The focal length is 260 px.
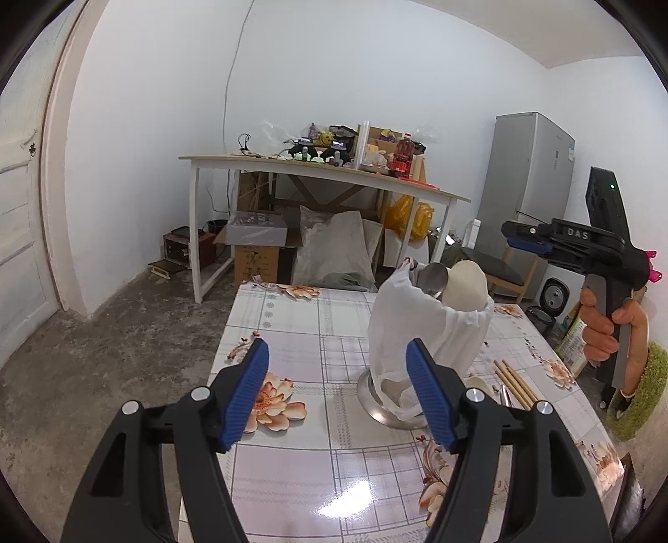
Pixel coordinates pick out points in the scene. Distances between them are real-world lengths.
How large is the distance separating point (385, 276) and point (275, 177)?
1191 mm

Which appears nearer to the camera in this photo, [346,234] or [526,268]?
[346,234]

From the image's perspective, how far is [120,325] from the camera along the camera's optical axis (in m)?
0.873

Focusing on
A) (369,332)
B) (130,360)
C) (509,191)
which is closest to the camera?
(369,332)

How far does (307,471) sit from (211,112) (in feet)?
7.798

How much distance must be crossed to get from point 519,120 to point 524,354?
2110 mm

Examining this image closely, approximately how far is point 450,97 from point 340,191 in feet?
4.574

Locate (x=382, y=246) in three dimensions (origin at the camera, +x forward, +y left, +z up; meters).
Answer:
(1.858, -0.355, 0.256)

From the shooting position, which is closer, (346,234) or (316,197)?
(346,234)

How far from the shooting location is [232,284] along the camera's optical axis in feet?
4.644

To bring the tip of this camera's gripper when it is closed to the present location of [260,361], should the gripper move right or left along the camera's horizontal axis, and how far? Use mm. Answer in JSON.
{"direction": "left", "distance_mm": 32}

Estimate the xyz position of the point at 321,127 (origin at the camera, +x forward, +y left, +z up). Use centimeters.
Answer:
(167.6, 9.5, 115.4)

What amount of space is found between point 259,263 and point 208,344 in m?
0.472

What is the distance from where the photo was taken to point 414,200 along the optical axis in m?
1.431

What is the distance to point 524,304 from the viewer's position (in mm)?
1779

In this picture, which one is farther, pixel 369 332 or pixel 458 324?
pixel 369 332

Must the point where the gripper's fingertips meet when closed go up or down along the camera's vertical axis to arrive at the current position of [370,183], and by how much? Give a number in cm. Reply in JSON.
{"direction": "up", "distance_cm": 40.1}

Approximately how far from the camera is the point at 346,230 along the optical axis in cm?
151.1

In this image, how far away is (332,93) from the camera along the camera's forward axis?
5.749ft

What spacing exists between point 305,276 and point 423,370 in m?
1.330

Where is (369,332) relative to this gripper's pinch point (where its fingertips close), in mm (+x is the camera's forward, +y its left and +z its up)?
(128, -36, -18)

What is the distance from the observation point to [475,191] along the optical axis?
6.775ft

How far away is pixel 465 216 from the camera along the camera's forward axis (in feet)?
7.103

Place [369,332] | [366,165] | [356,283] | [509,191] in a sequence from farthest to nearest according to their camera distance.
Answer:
[509,191]
[366,165]
[356,283]
[369,332]

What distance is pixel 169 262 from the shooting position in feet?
4.713

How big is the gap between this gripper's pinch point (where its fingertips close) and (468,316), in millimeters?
132

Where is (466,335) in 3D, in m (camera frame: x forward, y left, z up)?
(0.196, -0.113, -0.046)
